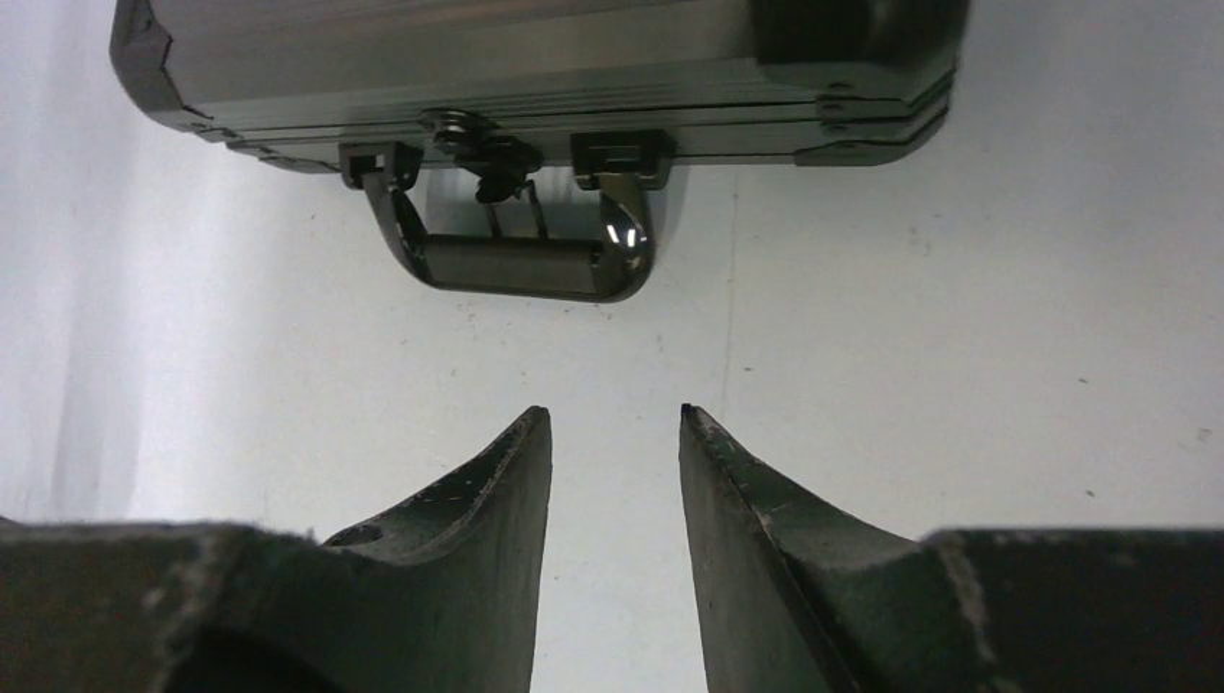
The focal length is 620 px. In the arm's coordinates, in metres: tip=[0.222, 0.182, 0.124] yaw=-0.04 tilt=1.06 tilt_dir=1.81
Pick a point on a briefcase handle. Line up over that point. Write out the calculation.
Briefcase handle: at (596, 267)
Where the gripper would land: (738, 418)
Error right in the picture ≈ -0.049 m
Error up in the picture ≈ 0.061 m
Picture right, in the arm's axes = (cos(yaw), sin(yaw)) = (cos(-0.04), sin(-0.04)) = (0.999, -0.040)
Picture up, in the arm's axes = (-sin(yaw), cos(yaw)) = (0.040, 0.999)
Move = error right × picture right + error up × picture up = -0.049 × (0.999, -0.040) + 0.061 × (0.040, 0.999) = (-0.047, 0.063) m
New position = tip + move = (0.222, 0.182) + (-0.047, 0.063) = (0.175, 0.245) m
Length of the move = √((-0.047)² + 0.063²) = 0.079 m
Lined up before the move (within 0.02 m)? 0.079 ≥ 0.02, so no
